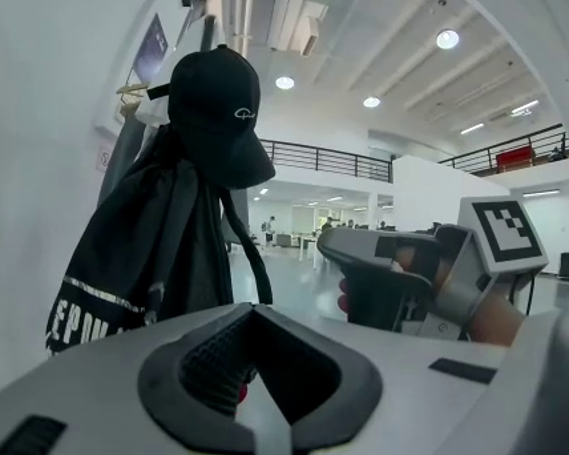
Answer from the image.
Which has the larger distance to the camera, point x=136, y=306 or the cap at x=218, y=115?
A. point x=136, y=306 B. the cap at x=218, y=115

B. the cap at x=218, y=115

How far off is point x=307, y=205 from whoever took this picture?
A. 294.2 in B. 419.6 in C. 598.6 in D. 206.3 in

A. 294.2 in

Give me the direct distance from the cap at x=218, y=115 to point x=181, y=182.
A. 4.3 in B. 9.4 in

A. 4.3 in

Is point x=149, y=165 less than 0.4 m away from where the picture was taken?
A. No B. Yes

B. Yes

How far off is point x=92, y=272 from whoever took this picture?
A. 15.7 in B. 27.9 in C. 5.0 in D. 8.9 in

C. 5.0 in

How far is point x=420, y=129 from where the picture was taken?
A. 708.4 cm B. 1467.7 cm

A. 708.4 cm

